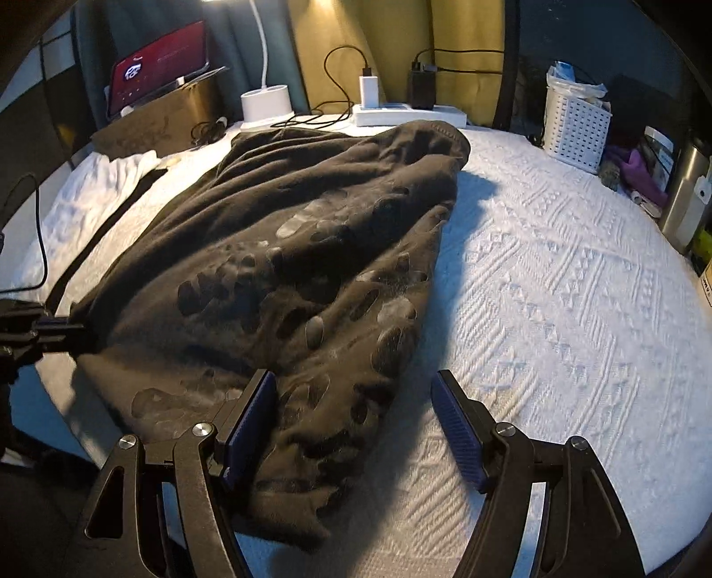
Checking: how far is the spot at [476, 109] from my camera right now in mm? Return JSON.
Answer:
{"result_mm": 362}
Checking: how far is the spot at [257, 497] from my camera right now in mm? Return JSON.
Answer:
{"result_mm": 76}
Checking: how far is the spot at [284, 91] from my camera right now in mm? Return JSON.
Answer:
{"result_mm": 396}
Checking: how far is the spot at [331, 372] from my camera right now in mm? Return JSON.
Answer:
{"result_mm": 114}
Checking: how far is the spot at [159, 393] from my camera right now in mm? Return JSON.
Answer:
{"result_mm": 109}
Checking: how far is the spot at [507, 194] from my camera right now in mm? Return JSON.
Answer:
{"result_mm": 225}
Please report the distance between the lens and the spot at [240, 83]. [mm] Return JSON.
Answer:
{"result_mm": 393}
